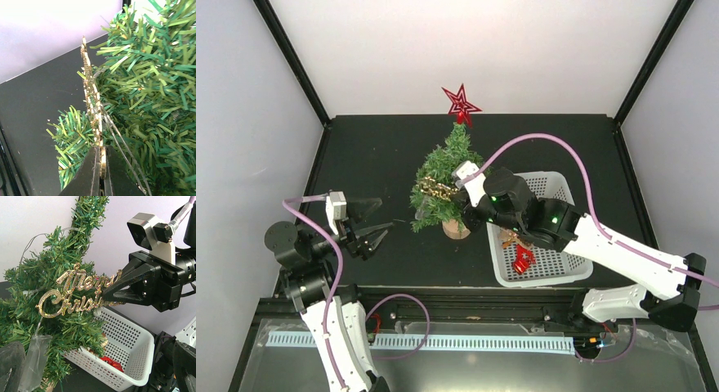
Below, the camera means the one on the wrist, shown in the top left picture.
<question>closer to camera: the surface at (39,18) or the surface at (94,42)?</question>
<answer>The surface at (39,18)</answer>
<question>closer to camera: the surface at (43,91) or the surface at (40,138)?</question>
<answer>The surface at (40,138)</answer>
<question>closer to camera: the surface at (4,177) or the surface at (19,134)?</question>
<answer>The surface at (4,177)</answer>
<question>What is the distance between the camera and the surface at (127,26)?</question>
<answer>About 10.7 centimetres</answer>
